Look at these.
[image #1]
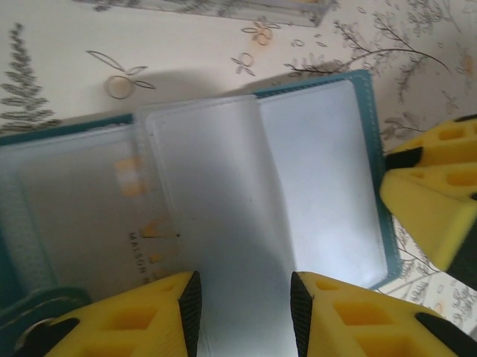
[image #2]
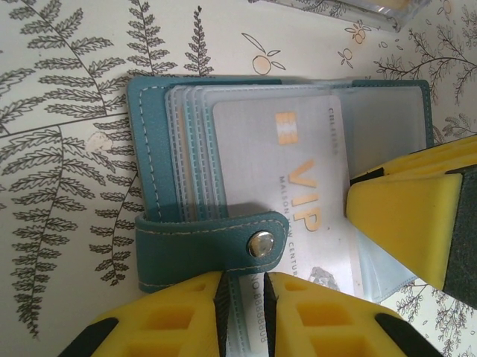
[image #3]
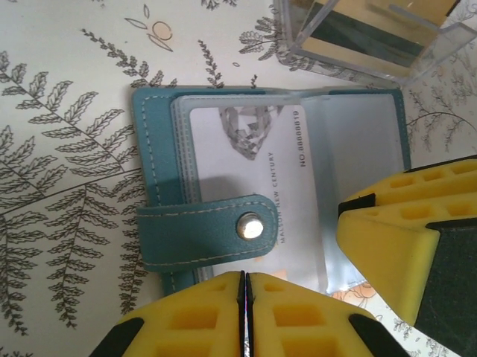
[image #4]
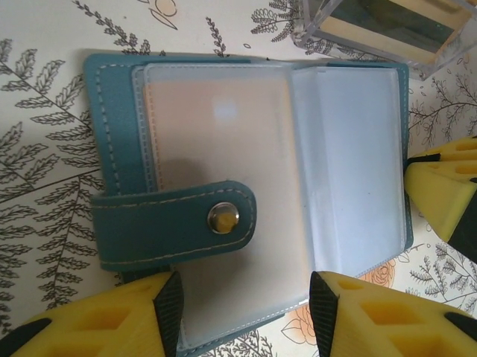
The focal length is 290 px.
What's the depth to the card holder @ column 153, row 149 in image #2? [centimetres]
8.6
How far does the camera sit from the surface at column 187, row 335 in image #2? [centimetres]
5.6
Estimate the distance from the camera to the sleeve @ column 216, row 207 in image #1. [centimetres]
9.6
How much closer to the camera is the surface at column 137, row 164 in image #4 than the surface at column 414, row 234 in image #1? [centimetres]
2.7
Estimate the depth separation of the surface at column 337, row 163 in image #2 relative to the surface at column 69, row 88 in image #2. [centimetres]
3.2
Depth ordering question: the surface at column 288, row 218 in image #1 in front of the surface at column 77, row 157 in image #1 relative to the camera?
no
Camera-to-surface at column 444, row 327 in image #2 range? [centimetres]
17.4
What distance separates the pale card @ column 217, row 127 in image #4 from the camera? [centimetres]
10.0
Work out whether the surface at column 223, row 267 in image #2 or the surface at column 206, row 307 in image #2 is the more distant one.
surface at column 223, row 267 in image #2
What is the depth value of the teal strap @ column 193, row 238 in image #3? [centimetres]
9.2
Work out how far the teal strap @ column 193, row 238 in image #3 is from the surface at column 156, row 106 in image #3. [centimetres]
4.7
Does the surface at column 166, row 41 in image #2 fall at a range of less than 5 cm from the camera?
no
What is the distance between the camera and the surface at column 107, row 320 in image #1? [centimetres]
6.3
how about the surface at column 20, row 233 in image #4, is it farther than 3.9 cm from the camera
yes
